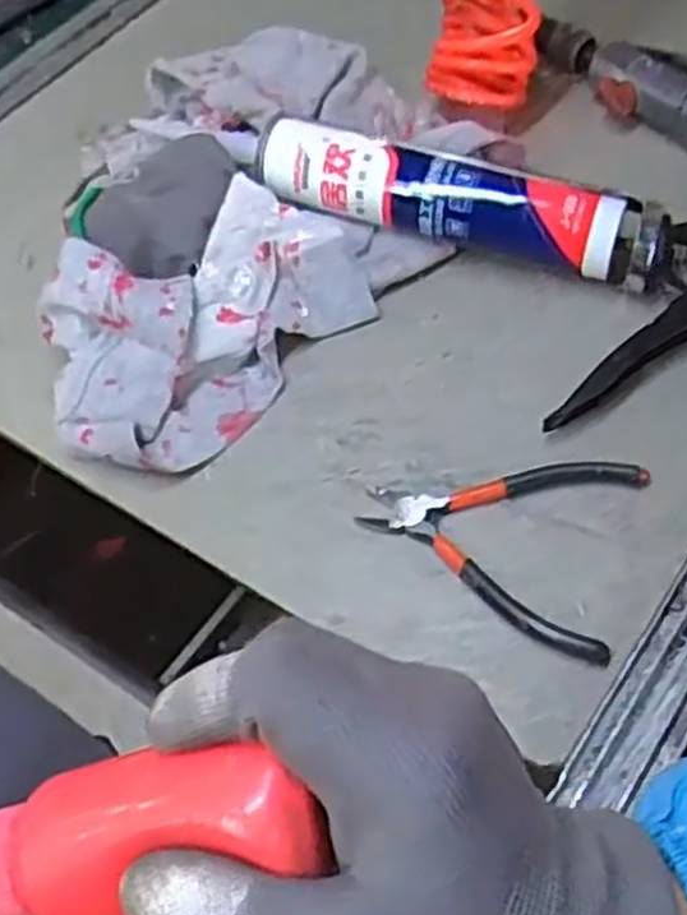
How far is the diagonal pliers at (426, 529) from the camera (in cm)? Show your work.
Edges: (356, 522), (649, 476)
Real size across the view ~ 15.5 cm
Size in the image = sqrt((649 - 356)**2 + (522 - 476)**2) = 297 px
Focal length ~ 950 px
Depth = focal length * real size / size in the image = 950 * 15.5 / 297 = 49.6 cm
